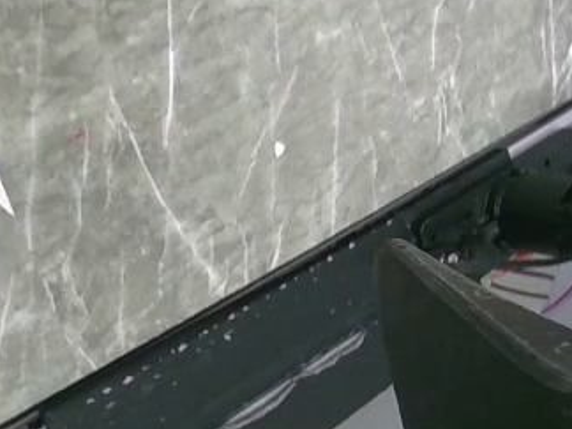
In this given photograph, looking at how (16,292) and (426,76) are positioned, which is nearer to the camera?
(16,292)

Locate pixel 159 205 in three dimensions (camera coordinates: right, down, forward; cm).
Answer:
(-7.5, -0.5, 40.7)

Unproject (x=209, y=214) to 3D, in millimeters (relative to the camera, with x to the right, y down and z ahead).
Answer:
(-48, 0, 427)

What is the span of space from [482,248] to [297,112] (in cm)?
19.9

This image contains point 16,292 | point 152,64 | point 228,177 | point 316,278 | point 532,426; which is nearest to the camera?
point 532,426

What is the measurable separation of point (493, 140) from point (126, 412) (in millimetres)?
354

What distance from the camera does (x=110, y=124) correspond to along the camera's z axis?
1.256ft

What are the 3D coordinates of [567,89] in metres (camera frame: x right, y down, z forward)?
(0.242, -0.109, 0.621)

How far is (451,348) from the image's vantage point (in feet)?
0.35

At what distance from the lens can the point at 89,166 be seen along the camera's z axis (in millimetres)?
379

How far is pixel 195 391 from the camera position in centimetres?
43.3

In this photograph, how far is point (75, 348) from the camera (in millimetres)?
387

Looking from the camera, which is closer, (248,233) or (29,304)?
(29,304)

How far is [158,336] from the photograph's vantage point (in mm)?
424

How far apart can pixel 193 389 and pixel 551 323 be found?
35.6 centimetres

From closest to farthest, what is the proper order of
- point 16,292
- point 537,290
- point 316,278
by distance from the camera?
point 16,292 < point 316,278 < point 537,290

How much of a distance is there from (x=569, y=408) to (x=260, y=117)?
14.88 inches

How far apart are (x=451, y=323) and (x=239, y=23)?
34.8 centimetres

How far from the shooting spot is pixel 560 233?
1.673 ft

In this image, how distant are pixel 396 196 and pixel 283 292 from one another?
0.380 ft

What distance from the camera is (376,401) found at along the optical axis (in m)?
0.52

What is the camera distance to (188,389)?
16.96 inches

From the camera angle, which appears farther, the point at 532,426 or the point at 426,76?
the point at 426,76
